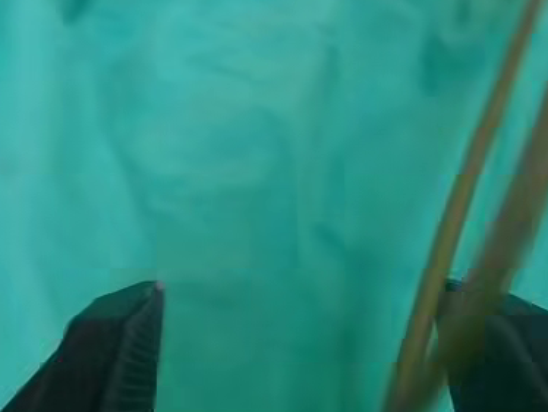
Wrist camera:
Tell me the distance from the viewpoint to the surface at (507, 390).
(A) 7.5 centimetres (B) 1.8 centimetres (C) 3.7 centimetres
A
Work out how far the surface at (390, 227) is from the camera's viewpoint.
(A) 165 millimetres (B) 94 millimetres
A
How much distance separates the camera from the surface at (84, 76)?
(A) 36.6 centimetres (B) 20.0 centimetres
B
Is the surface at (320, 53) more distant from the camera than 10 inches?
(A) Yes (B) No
B
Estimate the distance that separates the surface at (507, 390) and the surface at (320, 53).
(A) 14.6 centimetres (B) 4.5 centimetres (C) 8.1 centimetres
A
